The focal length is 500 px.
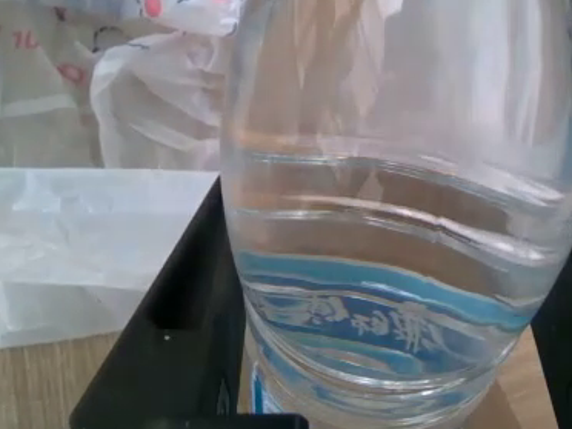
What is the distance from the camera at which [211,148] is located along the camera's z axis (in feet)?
1.135

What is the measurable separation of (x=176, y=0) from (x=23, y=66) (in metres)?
0.101

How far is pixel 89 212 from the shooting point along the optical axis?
187 mm

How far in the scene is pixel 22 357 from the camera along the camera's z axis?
0.779 feet

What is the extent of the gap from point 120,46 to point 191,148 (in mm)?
77

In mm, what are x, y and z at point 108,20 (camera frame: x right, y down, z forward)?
(-115, -126, 335)

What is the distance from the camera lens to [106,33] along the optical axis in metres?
0.337

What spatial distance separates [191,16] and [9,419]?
0.824 feet

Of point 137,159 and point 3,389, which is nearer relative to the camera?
point 3,389

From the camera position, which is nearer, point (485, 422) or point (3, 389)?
point (3, 389)

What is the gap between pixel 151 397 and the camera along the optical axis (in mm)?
74

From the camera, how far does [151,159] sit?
0.323 m

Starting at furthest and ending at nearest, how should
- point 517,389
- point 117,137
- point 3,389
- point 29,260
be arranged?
point 517,389, point 117,137, point 3,389, point 29,260

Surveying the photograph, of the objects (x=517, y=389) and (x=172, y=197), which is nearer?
(x=172, y=197)

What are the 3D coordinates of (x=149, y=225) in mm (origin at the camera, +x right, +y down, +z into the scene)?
(-51, 4, 196)

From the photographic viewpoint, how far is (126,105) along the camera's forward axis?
1.076 ft

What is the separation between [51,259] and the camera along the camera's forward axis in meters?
0.193

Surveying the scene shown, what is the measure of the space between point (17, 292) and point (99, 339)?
0.176ft

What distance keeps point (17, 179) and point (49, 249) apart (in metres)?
0.028

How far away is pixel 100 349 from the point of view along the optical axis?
0.254 m

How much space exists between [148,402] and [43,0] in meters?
0.317

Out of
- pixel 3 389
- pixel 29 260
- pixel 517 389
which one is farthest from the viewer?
pixel 517 389

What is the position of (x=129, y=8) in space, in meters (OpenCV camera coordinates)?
(-0.101, -0.135, 0.335)
